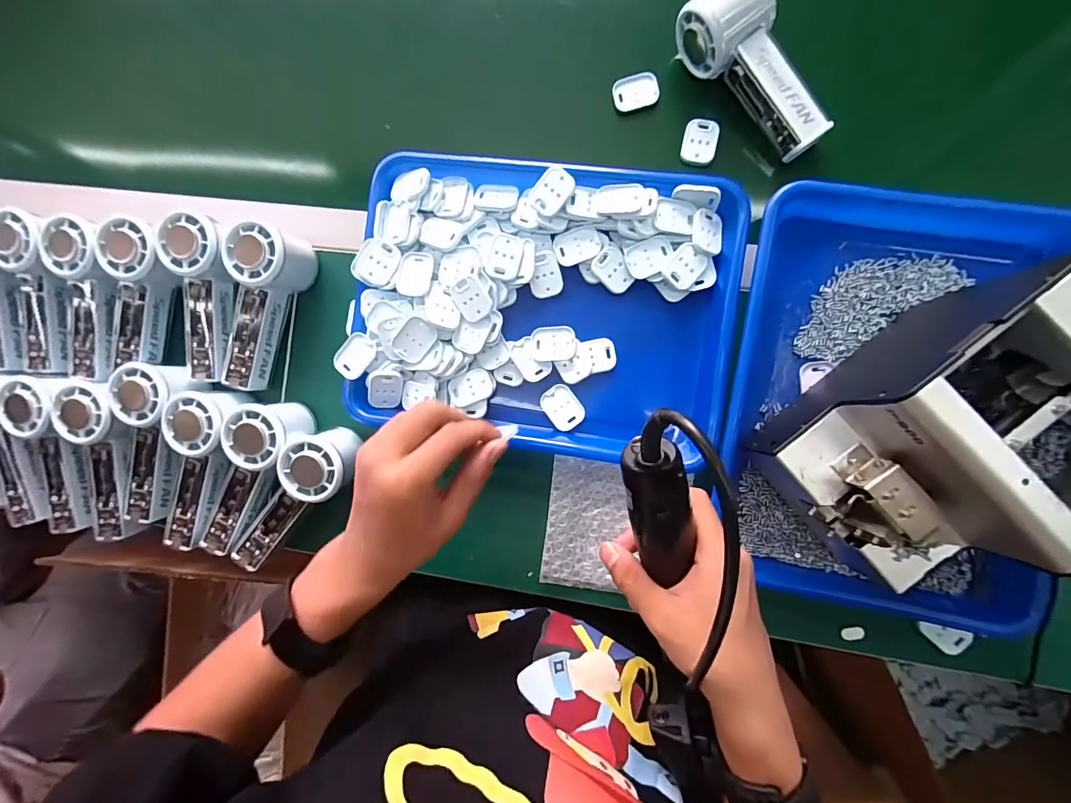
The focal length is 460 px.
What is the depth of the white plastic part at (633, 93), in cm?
41.8
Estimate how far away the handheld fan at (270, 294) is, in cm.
42.3
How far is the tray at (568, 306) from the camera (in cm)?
40.7
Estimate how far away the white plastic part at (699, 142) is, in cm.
41.1
